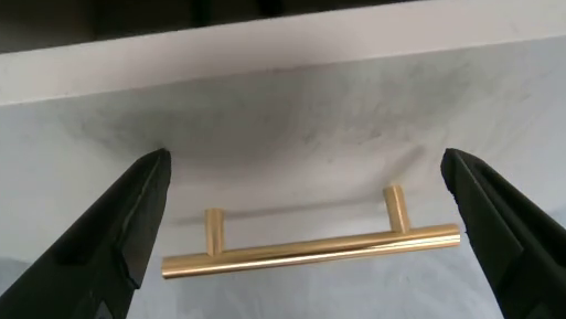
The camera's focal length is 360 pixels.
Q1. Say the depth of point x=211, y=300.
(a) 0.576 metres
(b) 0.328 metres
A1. a

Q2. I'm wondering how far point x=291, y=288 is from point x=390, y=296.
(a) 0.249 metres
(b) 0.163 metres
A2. b

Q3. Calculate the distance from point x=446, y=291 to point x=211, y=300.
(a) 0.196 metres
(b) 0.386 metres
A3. b

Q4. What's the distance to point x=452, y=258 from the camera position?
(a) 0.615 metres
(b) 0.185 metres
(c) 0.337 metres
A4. a

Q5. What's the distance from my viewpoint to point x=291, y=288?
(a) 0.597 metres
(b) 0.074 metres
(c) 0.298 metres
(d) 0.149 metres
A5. a

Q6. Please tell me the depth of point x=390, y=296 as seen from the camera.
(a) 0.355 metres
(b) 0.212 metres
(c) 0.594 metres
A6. c

